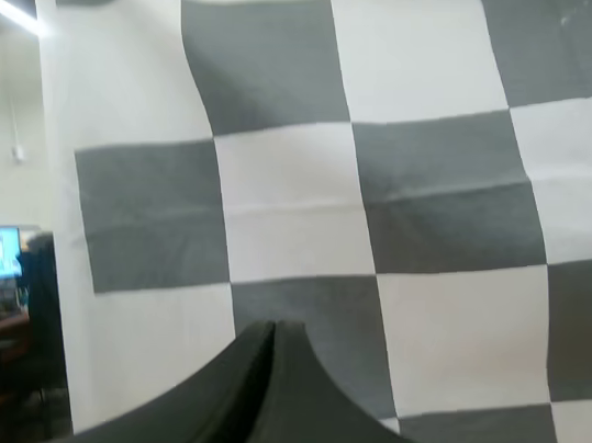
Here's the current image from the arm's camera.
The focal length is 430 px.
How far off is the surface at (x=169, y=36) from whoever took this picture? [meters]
0.447 m

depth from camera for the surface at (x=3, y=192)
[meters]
3.385 m

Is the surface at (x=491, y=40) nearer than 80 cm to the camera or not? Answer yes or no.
yes

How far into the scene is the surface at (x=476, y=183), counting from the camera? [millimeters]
384 mm

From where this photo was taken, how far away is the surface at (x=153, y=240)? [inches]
18.1 in

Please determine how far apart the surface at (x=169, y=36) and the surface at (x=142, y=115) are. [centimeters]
8.6 cm

